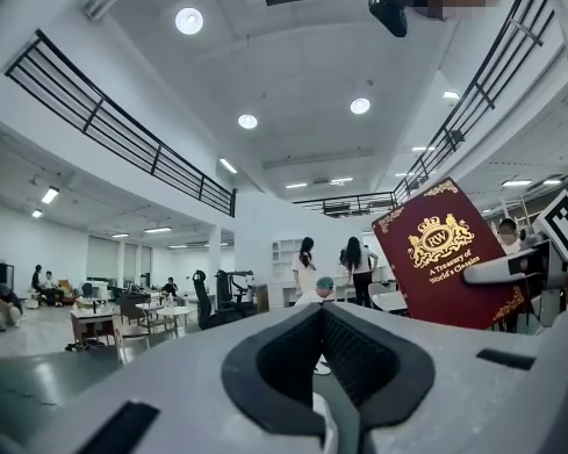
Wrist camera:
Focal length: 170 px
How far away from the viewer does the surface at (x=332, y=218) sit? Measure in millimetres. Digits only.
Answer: 5175
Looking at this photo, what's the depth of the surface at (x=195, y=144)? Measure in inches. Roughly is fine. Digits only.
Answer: 183
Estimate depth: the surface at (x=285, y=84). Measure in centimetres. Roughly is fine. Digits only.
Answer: 417
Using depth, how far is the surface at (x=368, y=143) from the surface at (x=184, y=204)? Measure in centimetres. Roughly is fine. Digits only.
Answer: 698
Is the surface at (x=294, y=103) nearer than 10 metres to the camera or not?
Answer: Yes.
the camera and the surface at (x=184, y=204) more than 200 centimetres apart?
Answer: Yes.
